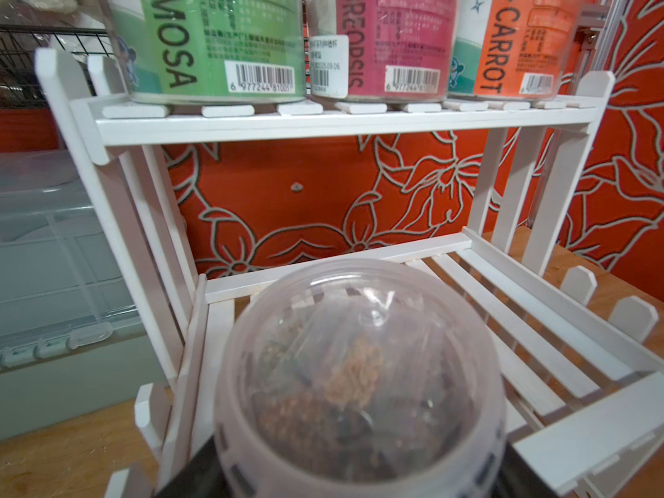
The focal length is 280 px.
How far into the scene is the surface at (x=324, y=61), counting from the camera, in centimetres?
12.7 centimetres.
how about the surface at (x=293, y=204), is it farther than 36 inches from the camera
no
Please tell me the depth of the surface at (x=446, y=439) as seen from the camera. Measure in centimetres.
It's about 7.2 centimetres away.
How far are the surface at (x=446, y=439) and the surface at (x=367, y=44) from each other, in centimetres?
Roughly 13.6 centimetres in a straight line.
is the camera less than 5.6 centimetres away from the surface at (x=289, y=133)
no
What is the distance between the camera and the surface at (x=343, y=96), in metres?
The camera is 0.128 metres from the surface at (x=343, y=96).
